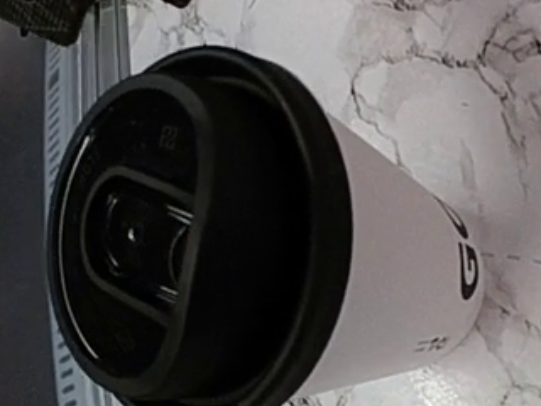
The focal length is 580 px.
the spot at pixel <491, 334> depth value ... 189 mm.
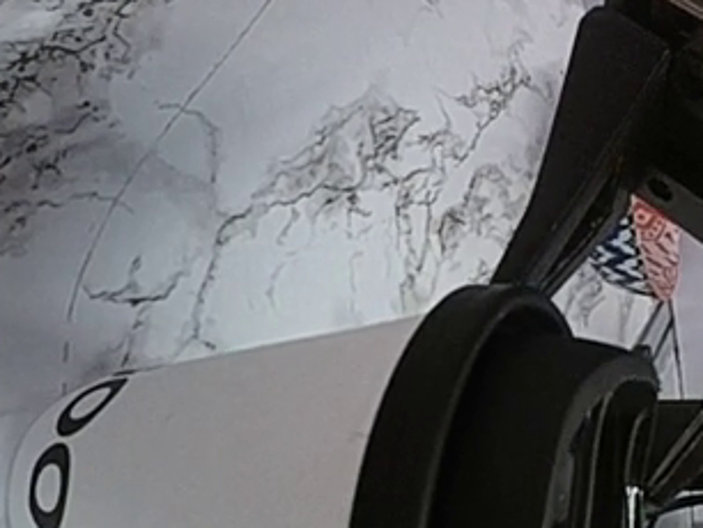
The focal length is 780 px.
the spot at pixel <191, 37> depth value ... 228 mm.
